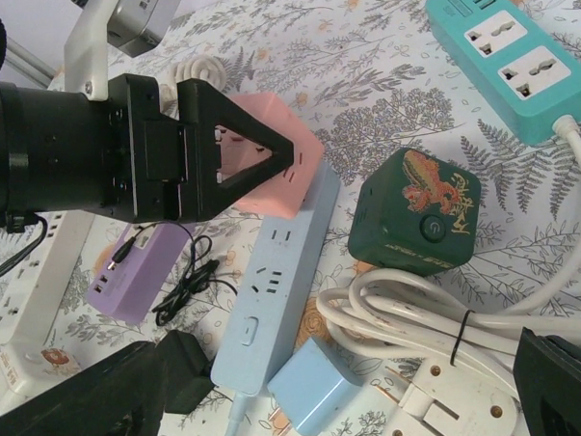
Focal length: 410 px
Can you tell me if the dark green cube socket is right or left of the teal power strip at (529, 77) in this shot?
=> Left.
Direction in the image for moving the teal power strip to the dark green cube socket? Answer up or down.
=> Down.
